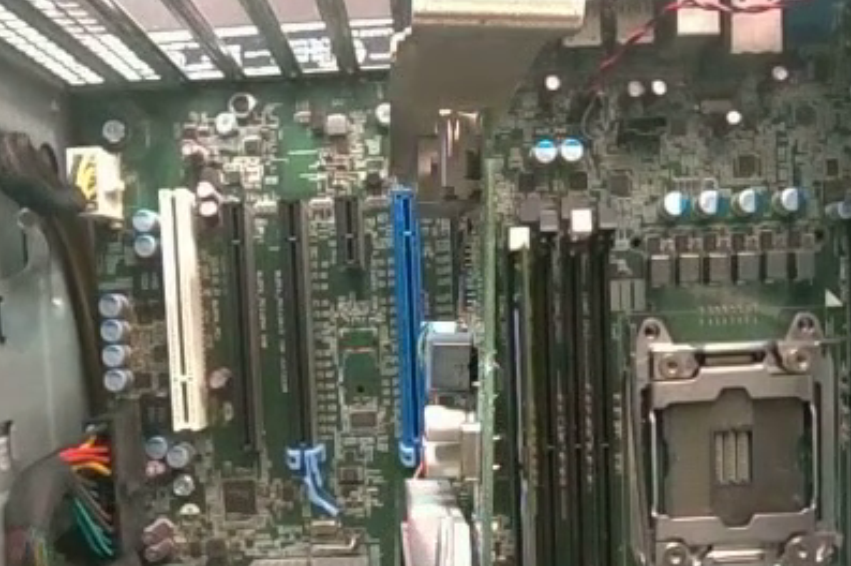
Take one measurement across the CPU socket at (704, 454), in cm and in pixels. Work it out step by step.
True size ≈ 7.6 cm
Endpoints: (631, 457), (833, 451)
Size in pixels = √((833 - 631)² + (457 - 451)²) = 202 px
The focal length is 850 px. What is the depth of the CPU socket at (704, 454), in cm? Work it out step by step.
Depth = focal length · true size / size in pixels = 850 · 7.6 / 202 = 32.0 cm
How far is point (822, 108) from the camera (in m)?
0.301
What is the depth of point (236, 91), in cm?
30.7
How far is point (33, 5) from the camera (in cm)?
22.2
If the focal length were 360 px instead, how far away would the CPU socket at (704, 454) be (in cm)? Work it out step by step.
Depth = focal length · true size / size in pixels = 360 · 7.6 / 202 = 13.5 cm
